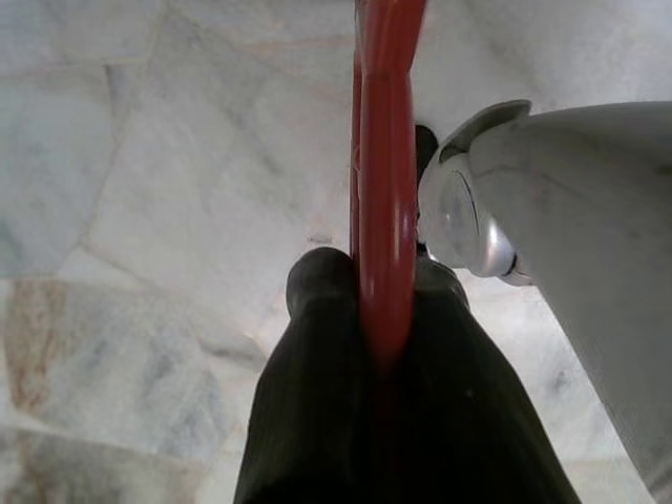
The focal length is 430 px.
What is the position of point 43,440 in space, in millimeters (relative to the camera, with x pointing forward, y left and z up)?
(799, 558, -353)

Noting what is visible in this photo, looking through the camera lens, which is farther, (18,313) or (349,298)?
(18,313)

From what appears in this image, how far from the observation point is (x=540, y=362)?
64.1 cm

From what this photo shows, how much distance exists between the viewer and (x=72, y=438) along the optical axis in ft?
2.585

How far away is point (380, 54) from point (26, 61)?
75.1 cm

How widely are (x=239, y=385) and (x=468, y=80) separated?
1.895 feet

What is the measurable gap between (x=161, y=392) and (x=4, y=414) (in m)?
0.329

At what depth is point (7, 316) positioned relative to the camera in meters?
0.732

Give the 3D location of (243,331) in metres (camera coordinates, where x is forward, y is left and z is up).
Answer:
(0.682, 0.155, -0.125)

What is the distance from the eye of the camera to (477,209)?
0.252 m

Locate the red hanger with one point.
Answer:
(387, 179)

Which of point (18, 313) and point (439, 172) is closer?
point (439, 172)

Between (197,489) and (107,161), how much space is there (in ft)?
1.964

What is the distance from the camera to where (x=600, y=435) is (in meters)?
0.665

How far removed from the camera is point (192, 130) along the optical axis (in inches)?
23.86

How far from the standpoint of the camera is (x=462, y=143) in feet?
0.896

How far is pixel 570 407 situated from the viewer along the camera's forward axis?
0.657 m

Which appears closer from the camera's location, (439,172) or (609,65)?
(439,172)
